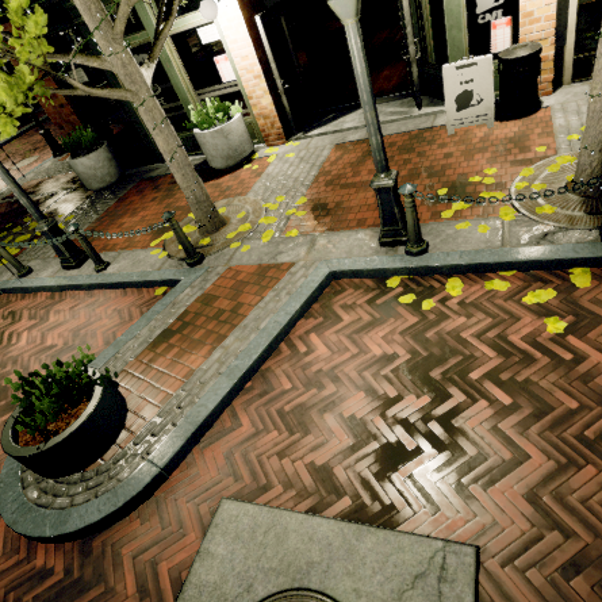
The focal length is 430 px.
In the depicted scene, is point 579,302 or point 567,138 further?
point 567,138

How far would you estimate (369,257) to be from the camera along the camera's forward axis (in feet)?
17.5

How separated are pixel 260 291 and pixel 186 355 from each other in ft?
4.00

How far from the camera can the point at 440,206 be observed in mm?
5747

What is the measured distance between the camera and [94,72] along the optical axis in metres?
27.6

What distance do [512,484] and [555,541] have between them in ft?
1.40

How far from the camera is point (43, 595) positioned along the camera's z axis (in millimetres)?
3560

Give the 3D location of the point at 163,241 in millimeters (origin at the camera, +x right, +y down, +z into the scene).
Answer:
(-2371, -1019, 7719)

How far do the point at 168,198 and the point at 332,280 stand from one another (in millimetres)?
5247

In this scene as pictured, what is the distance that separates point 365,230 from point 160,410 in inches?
134

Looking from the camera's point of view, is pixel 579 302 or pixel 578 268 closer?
pixel 579 302

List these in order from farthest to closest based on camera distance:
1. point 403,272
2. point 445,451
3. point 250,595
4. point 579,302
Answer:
point 403,272, point 579,302, point 445,451, point 250,595

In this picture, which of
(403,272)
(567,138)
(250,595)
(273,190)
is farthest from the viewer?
(273,190)

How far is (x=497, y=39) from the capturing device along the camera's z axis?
7.15 meters

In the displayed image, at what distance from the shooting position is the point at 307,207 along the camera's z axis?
6.94 m

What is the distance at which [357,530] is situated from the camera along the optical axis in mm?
3082

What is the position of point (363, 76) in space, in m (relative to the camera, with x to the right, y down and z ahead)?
(0.62, -2.18, 4.28)

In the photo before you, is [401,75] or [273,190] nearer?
[273,190]

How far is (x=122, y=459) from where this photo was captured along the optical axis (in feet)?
13.8

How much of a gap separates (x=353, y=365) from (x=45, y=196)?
37.7ft

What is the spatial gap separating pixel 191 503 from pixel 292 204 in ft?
15.8

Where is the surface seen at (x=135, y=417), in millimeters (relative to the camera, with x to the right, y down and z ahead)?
(-1721, 1229, 4609)

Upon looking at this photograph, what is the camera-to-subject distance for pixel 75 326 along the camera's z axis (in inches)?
264
